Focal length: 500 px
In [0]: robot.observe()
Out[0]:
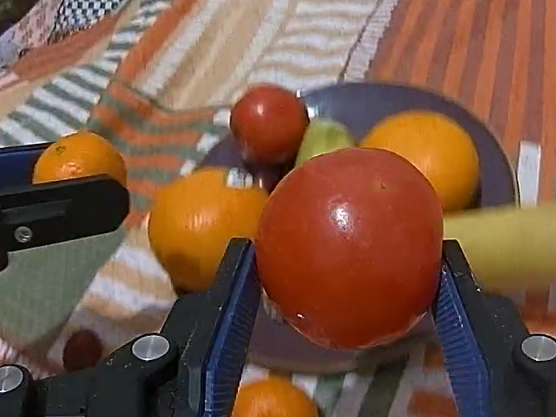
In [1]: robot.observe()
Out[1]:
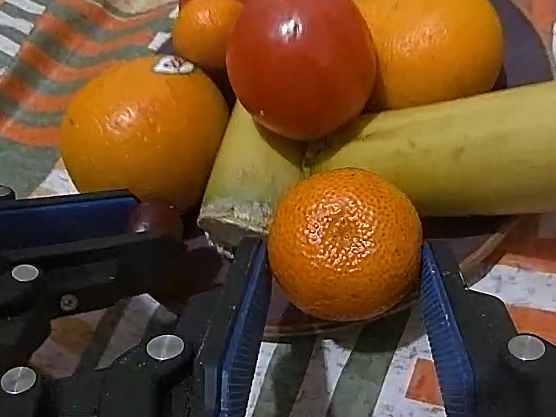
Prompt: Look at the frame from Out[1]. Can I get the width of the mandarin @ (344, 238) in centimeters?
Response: 3.7 centimeters

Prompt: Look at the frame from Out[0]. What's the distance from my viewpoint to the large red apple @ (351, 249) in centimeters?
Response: 10.0 centimeters

